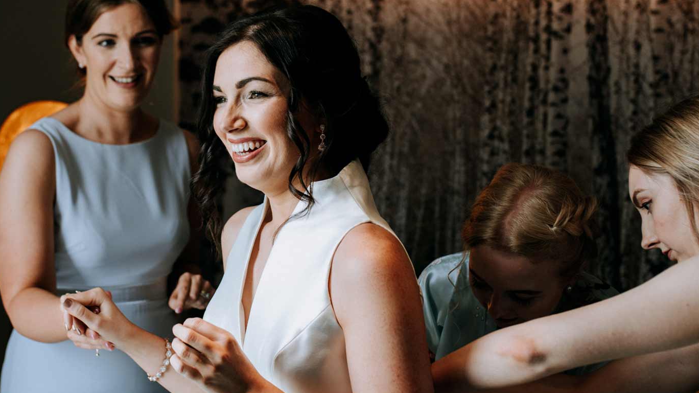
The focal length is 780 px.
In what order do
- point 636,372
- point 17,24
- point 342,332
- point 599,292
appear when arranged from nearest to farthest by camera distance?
point 342,332, point 636,372, point 599,292, point 17,24

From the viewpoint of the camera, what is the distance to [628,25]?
3628mm

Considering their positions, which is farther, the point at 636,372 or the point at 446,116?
the point at 446,116

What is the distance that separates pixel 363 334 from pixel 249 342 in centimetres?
27

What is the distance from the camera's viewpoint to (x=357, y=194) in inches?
52.1

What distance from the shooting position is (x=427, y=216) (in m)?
3.73

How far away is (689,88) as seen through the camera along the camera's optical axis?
11.9 ft

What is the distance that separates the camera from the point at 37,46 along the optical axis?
355 cm

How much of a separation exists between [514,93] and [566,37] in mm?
359

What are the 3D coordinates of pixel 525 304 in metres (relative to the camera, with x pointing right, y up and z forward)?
(0.40, -0.25, 1.77)

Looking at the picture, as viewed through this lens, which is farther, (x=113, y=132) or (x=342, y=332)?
(x=113, y=132)

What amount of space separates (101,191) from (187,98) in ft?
5.55

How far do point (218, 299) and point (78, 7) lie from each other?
3.25 ft

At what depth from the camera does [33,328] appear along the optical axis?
1.85 metres

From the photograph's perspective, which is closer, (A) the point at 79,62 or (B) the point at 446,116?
(A) the point at 79,62

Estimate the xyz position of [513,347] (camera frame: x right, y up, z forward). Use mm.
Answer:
(261, -240, 1235)

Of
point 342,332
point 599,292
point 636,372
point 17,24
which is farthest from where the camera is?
point 17,24

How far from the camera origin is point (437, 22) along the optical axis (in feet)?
12.0

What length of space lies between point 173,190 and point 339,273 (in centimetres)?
108

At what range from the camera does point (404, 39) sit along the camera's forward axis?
368cm

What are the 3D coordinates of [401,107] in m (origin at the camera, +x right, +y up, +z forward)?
(0.25, 0.42, 3.70)

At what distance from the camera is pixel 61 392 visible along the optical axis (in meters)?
1.99

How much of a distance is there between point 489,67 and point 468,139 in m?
0.35
